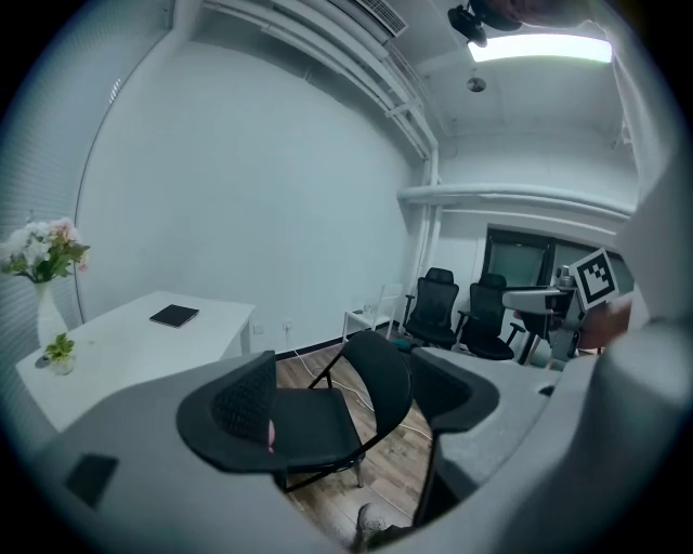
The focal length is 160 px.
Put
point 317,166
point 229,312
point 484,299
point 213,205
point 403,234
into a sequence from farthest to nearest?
point 403,234 > point 484,299 > point 317,166 > point 213,205 > point 229,312

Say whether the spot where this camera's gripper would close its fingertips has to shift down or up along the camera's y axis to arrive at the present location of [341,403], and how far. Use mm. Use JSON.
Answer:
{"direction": "down", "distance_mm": 562}

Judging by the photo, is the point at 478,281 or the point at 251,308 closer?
the point at 251,308

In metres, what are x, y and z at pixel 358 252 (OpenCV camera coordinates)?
(0.149, -0.253, 1.820)

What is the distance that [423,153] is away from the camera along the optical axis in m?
1.919

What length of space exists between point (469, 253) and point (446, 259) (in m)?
0.319

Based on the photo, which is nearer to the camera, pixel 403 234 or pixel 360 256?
pixel 360 256

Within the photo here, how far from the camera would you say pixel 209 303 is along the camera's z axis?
0.650 m

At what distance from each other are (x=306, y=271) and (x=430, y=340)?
1293 mm

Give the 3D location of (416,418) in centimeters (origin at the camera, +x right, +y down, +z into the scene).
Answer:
(53.0, 107.9, 93.4)

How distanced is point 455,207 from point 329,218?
184.7 cm

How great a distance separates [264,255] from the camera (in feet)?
3.783

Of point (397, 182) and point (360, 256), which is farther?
point (397, 182)

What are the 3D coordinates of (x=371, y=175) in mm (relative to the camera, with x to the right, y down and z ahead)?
(309, -1173, 1739)

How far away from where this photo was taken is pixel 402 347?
1933mm

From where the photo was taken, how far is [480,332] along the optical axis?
1.511 meters

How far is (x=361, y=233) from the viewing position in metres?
1.785

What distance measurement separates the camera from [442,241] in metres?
2.128

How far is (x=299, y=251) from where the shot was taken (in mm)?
1340

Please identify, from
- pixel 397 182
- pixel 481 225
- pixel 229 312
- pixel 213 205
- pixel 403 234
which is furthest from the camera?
pixel 403 234

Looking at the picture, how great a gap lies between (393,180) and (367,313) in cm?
180.9

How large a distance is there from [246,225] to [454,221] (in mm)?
2481

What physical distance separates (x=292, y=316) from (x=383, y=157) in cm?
217.8

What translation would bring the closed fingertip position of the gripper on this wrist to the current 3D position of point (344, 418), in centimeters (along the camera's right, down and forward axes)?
(-1.2, 57.4, 46.8)

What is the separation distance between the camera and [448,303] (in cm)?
175.3

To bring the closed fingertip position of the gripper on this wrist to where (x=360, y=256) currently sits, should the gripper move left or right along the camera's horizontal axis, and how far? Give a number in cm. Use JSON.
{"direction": "right", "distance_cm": 15.4}

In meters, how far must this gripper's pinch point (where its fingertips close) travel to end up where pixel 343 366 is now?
1.613
